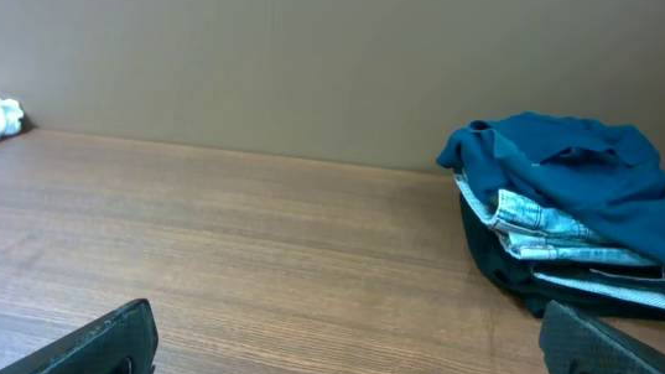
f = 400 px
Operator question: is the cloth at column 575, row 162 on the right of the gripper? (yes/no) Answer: Yes
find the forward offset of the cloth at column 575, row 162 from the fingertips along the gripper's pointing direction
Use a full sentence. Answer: Counting only the direction the gripper points, the cloth at column 575, row 162 is ahead of the jaw tips by 320 mm.
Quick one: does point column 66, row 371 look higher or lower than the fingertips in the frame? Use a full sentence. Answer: Point column 66, row 371 is lower in the frame.
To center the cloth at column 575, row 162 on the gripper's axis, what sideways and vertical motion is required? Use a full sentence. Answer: In the gripper frame, pointing the fingers straight at the cloth at column 575, row 162 calls for a shift of 228 mm right and 94 mm down.
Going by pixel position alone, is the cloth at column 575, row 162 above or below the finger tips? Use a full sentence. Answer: In the photo, the cloth at column 575, row 162 is above the finger tips.
